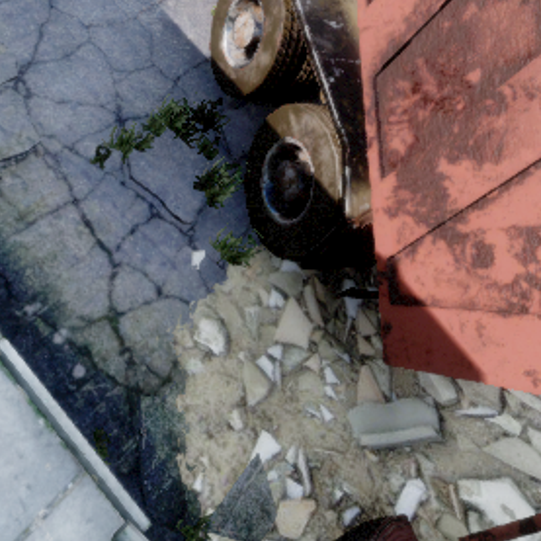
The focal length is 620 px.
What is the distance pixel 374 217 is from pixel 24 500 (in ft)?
9.12

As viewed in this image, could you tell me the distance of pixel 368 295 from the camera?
4.96 meters

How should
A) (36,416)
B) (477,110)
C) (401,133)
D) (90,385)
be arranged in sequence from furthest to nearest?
(90,385)
(36,416)
(401,133)
(477,110)

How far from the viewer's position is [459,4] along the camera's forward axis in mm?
3458

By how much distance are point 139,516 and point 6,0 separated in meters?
4.30

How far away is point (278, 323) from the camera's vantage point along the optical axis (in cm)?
538

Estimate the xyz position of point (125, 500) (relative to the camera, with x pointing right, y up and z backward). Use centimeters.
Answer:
(-95, -142, -418)

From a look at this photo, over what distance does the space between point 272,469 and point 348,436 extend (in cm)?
62

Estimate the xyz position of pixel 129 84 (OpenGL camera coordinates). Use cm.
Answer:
(-130, 172, -546)

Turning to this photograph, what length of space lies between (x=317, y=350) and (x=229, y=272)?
0.94 meters

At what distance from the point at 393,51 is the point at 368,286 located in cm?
267

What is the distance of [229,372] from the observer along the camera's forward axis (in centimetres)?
498

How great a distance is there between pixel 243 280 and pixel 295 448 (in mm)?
1305

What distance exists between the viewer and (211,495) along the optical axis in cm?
460

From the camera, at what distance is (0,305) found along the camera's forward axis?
13.9 feet

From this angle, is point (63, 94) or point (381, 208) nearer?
point (381, 208)

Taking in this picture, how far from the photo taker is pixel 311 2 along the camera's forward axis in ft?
16.0

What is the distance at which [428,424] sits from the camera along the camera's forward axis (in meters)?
5.39

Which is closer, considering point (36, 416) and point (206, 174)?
point (36, 416)

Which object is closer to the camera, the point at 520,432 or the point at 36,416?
the point at 36,416

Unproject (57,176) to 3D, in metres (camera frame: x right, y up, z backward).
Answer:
(-1.71, 0.75, -4.77)

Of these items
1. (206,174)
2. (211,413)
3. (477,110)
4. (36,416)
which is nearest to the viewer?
(477,110)

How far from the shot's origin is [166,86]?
5.69 meters
